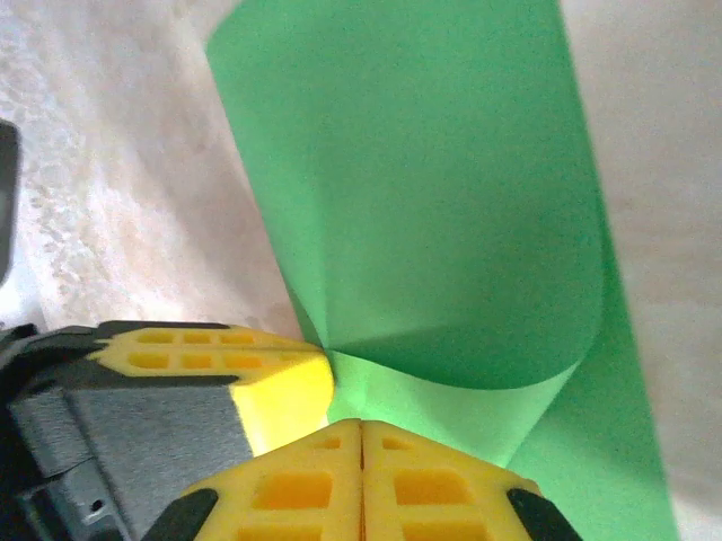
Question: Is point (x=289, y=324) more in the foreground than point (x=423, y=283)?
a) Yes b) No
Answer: b

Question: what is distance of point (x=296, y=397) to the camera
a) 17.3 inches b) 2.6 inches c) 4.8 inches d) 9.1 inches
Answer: c

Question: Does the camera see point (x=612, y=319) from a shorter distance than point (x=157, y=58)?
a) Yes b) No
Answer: a

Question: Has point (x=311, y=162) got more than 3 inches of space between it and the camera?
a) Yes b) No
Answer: a

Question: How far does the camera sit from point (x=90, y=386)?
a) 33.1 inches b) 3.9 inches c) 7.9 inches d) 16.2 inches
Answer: b

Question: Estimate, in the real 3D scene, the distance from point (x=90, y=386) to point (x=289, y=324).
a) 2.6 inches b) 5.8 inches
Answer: a

